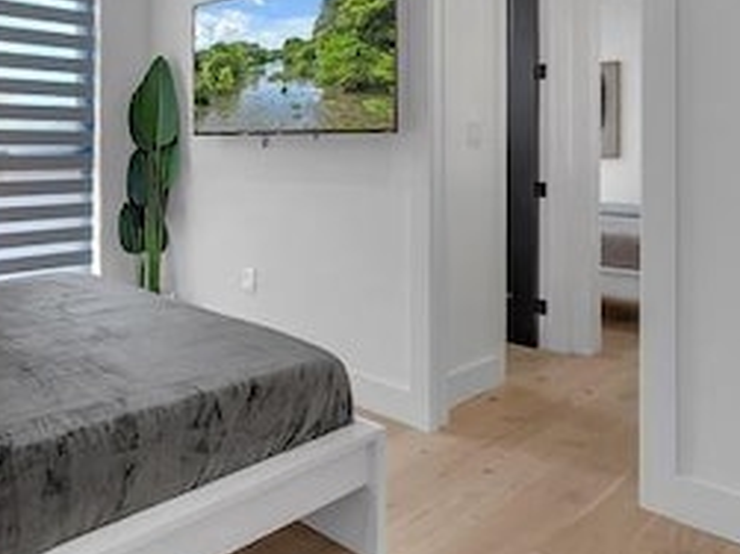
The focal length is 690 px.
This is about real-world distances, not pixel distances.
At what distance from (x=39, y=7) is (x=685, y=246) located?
3150 millimetres

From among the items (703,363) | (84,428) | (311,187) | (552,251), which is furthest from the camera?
(552,251)

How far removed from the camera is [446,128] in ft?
10.3

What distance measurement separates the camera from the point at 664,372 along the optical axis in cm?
268

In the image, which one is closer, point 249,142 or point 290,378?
point 290,378

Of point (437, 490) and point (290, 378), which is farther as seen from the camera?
point (437, 490)

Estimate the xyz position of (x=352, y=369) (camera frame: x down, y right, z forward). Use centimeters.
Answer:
(41, -14, 345)

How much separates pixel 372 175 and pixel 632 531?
1550 mm

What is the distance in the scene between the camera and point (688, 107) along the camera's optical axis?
2.54 m

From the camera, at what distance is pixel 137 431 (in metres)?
1.55

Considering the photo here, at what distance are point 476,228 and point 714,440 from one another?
50.9 inches

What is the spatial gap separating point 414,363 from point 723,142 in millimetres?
1391

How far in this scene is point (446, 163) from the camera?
3.19 meters

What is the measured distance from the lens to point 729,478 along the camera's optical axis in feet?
8.79

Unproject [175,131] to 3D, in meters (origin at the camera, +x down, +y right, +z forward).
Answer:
(-0.85, -1.14, 3.82)

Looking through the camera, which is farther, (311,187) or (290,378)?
(311,187)

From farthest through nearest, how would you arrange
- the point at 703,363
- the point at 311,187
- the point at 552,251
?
1. the point at 552,251
2. the point at 311,187
3. the point at 703,363

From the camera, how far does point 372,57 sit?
303cm

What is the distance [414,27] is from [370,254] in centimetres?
102

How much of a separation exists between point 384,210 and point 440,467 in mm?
1056

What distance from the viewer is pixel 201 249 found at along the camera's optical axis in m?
3.92

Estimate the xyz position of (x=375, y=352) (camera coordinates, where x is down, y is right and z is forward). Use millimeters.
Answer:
(315, -33, 3365)

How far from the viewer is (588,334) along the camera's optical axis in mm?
4499
